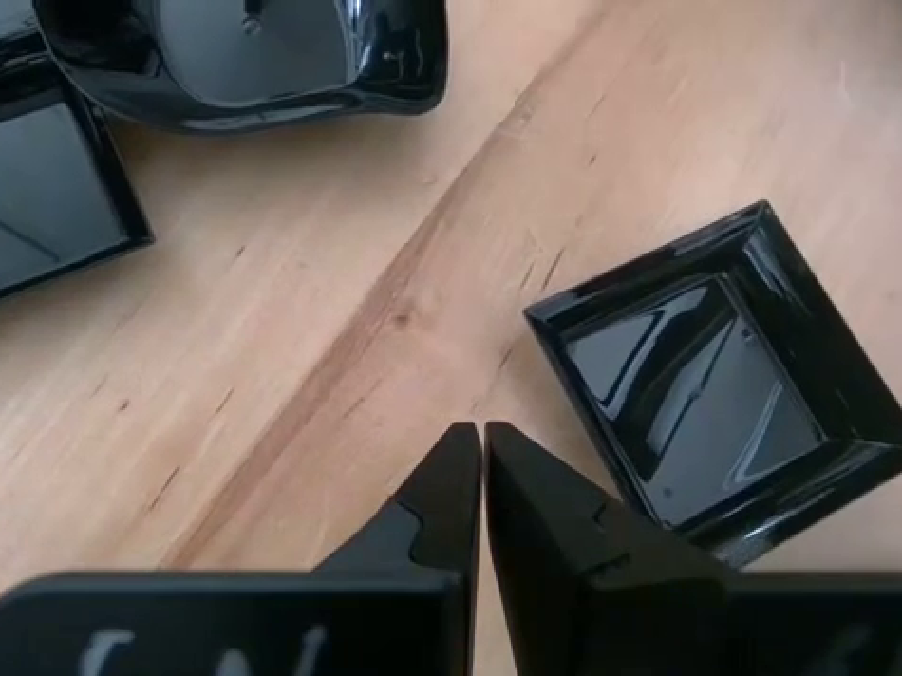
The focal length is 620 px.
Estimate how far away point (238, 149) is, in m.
0.147
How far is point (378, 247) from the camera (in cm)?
14.3
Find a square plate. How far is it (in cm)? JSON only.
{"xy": [751, 428], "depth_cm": 13.5}
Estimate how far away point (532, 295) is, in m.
0.143
